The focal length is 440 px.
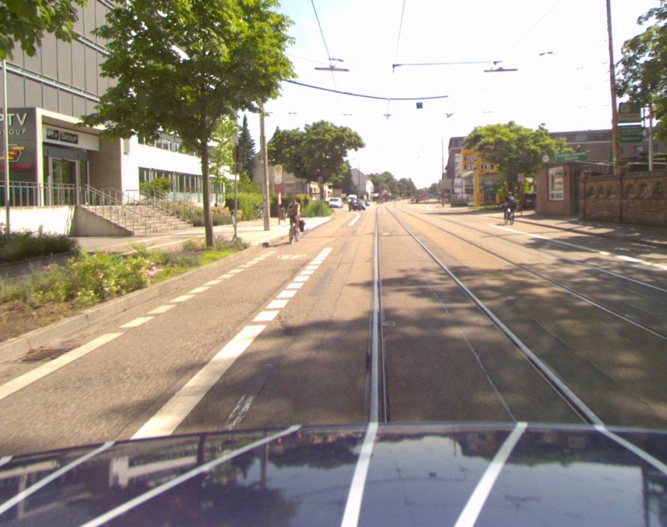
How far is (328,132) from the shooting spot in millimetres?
41563

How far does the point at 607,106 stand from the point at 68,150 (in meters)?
28.0

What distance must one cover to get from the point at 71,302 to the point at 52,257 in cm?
701

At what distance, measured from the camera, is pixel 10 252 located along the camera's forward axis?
12064mm

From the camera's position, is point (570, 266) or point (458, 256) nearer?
point (570, 266)

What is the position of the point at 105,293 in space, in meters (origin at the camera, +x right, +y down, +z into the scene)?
(-3.50, 0.42, 7.34)

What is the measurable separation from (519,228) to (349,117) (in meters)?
10.3

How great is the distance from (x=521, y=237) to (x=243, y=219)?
62.8 ft

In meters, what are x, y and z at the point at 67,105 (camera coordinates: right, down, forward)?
(-14.06, -8.50, 23.91)

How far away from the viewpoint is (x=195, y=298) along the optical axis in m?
8.44

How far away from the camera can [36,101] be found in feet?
71.7

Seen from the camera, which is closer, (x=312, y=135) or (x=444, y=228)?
(x=444, y=228)

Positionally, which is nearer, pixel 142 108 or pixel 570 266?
pixel 570 266

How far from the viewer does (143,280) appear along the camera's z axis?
859 cm

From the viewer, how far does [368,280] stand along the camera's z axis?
9.06m

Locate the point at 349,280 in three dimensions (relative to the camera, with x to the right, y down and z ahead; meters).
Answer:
(0.37, 0.32, 9.16)

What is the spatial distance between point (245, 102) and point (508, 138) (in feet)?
110

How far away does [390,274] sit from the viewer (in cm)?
949

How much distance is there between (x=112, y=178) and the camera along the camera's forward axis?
25517 millimetres

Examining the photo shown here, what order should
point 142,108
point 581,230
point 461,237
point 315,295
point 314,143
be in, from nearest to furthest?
point 315,295 → point 142,108 → point 461,237 → point 581,230 → point 314,143

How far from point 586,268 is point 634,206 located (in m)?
11.0

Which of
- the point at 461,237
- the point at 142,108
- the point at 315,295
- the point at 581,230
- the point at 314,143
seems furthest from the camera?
the point at 314,143

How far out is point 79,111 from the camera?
979 inches
